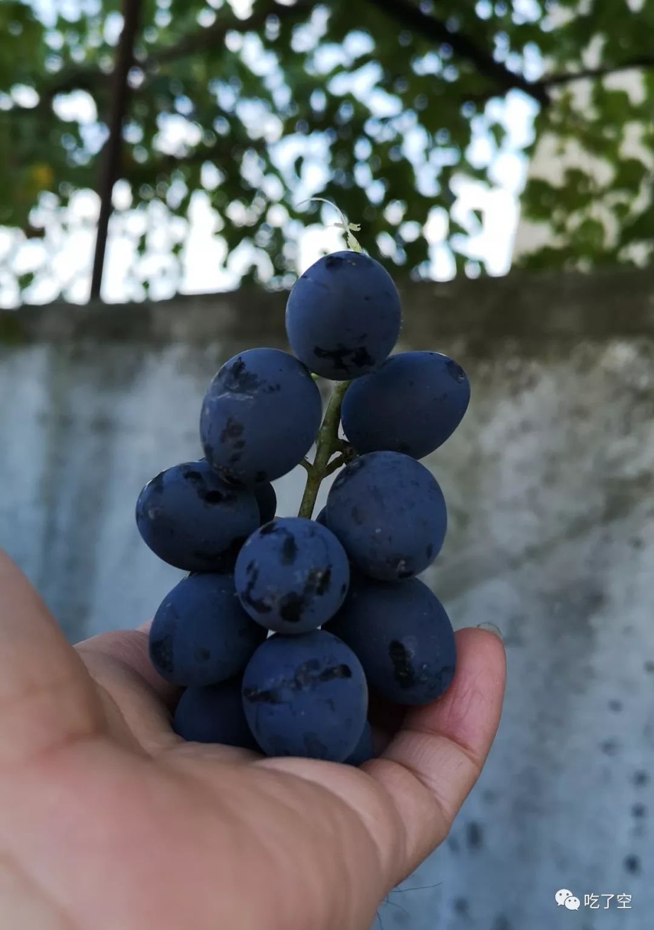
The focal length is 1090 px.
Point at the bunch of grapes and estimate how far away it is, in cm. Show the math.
Position in the image: (308, 574)
Opposite edges: (267, 752), (360, 254)
Span in the image = sqrt((360 - 267)^2 + (752 - 254)^2) = 507 px
Actual span: about 9.7 cm
Depth = focal length * actual span / span in the image = 1090 * 9.7 / 507 = 20.9 cm
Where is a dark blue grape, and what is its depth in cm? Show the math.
Position in the image: (305, 697)
Opposite edges: (272, 636), (341, 761)
Span in the image = sqrt((341 - 272)^2 + (761 - 636)^2) = 143 px
Actual span: about 2.6 cm
Depth = focal length * actual span / span in the image = 1090 * 2.6 / 143 = 19.8 cm
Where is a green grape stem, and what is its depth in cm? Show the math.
Position in the image: (324, 450)
Opposite edges: (305, 517), (343, 381)
Span in the image = sqrt((343 - 305)^2 + (517 - 381)^2) = 141 px
Actual span: about 2.8 cm
Depth = focal length * actual span / span in the image = 1090 * 2.8 / 141 = 21.6 cm
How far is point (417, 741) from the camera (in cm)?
23.0
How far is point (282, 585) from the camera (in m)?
0.19
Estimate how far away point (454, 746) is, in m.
0.23
